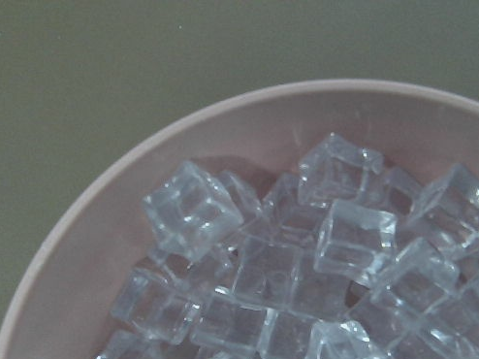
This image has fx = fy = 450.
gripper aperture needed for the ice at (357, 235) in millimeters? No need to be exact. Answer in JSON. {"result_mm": 27}
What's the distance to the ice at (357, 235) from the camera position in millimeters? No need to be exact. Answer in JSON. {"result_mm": 163}
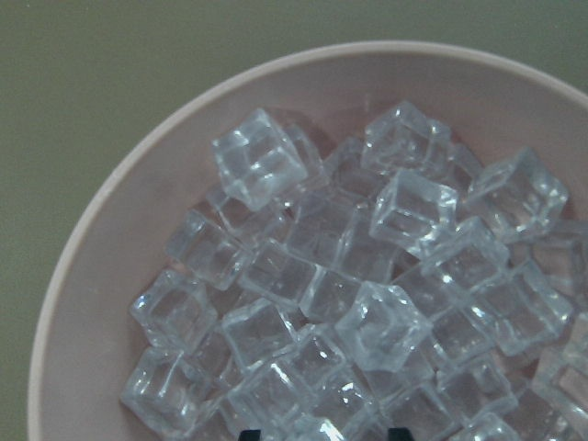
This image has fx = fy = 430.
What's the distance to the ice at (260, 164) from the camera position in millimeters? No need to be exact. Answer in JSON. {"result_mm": 147}
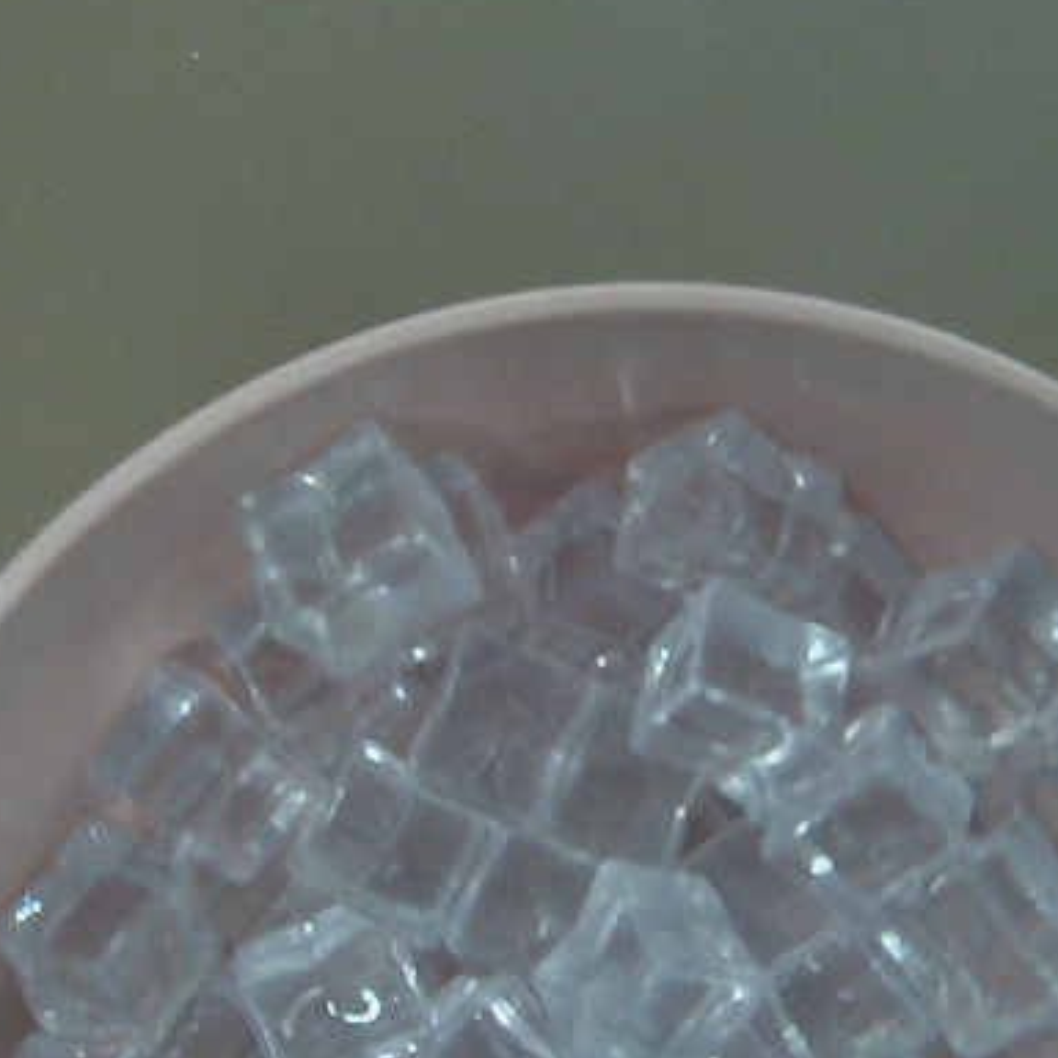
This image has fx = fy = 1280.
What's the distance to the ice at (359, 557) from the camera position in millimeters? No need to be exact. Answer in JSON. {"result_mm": 175}
